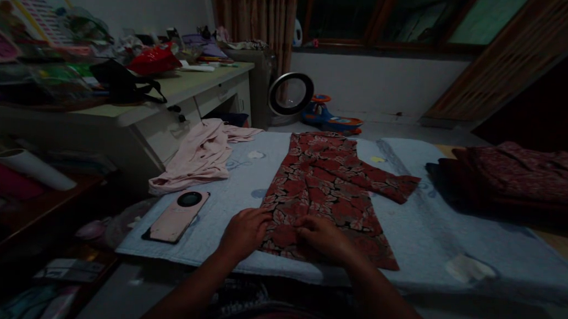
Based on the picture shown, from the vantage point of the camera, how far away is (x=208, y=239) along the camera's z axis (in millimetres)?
344

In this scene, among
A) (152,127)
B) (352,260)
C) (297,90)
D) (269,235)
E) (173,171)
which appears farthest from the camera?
(297,90)

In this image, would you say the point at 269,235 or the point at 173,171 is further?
the point at 173,171

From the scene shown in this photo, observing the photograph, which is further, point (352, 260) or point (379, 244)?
point (379, 244)

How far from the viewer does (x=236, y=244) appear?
0.290 m

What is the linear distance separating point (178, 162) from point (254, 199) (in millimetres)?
301

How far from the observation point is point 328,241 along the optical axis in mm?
283

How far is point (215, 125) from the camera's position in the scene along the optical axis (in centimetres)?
67.1

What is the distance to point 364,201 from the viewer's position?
1.558 ft

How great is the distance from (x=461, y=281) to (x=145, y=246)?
62.2 cm

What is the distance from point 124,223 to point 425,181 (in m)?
1.013

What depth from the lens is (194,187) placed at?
0.465 m

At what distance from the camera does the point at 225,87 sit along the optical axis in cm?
84.7

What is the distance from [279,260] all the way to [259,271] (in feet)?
0.151

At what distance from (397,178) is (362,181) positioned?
12.6cm

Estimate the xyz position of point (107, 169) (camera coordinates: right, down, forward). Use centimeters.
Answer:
(-56.6, 4.4, 50.7)

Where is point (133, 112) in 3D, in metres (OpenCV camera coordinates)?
(-0.315, -0.132, 0.343)

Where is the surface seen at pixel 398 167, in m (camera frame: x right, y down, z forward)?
(0.394, 0.041, 0.621)

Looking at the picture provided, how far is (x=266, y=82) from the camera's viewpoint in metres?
1.414

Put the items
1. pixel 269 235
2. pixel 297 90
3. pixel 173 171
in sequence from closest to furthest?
pixel 269 235, pixel 173 171, pixel 297 90

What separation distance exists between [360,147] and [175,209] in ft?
2.422

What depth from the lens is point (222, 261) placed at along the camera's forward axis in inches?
10.61

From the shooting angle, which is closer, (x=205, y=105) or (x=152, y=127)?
(x=152, y=127)
